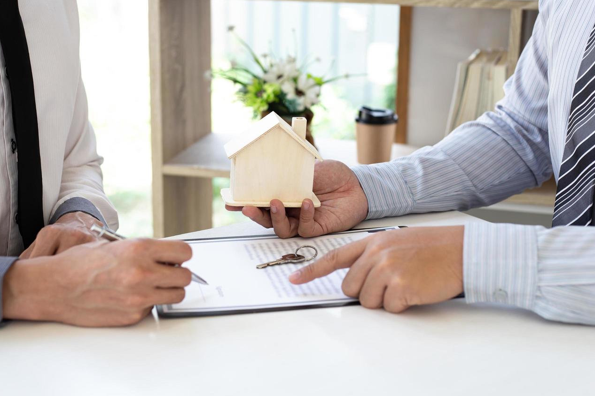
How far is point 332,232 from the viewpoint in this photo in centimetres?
109

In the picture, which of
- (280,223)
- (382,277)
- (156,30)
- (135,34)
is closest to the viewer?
(382,277)

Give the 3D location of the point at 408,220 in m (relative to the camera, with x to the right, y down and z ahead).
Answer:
(0.19, 0.04, 1.15)

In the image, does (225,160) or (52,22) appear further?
(225,160)

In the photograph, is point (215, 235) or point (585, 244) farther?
point (215, 235)

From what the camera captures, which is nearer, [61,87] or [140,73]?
[61,87]

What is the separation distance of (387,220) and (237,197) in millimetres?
272

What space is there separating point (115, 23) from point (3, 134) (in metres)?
2.73

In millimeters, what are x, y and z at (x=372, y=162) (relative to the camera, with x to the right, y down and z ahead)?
(231, -110, 2068)

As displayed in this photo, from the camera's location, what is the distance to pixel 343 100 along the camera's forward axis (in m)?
3.25

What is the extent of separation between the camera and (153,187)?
2.18 m

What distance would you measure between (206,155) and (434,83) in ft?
2.68

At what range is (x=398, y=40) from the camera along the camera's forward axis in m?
2.35

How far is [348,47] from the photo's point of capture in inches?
121

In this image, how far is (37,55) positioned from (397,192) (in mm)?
631

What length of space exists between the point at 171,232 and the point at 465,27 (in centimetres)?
120

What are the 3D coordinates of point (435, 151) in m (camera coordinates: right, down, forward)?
(0.25, -0.09, 1.25)

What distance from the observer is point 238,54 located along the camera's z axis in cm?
330

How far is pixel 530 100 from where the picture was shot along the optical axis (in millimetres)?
1293

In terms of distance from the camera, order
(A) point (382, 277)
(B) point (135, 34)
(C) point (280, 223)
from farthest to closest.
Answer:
1. (B) point (135, 34)
2. (C) point (280, 223)
3. (A) point (382, 277)

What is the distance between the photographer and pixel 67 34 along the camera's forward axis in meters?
1.14

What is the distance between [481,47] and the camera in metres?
2.24

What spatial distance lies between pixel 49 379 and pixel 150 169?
3.40 m
